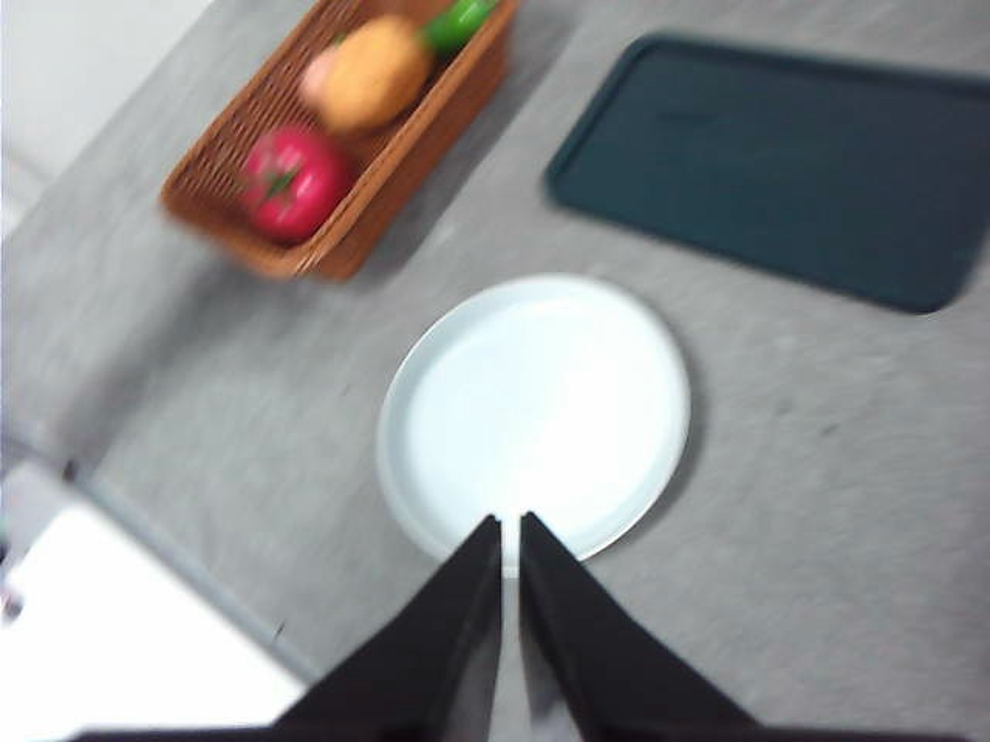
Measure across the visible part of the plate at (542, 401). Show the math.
Real size ≈ 18.7 cm
Edge pixels: (378, 458), (687, 388)
Apparent size = √((687 - 378)² + (458 - 388)²) = 317 px
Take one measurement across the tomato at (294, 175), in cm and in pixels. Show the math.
Real size ≈ 8.5 cm
Edge pixels: (255, 225), (326, 137)
Apparent size = √((326 - 255)² + (225 - 137)²) = 113 px
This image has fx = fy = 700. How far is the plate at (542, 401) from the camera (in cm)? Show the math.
Depth = focal length · real size / apparent size = 700 · 18.7 / 317 = 41.3 cm
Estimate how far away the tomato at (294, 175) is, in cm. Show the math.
Depth = focal length · real size / apparent size = 700 · 8.5 / 113 = 52.7 cm
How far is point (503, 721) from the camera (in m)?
0.349
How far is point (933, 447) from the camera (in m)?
0.339
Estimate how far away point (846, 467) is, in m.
0.348
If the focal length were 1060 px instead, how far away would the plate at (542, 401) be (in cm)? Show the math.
Depth = focal length · real size / apparent size = 1060 · 18.7 / 317 = 62.5 cm
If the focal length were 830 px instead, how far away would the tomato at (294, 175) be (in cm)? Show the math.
Depth = focal length · real size / apparent size = 830 · 8.5 / 113 = 62.4 cm
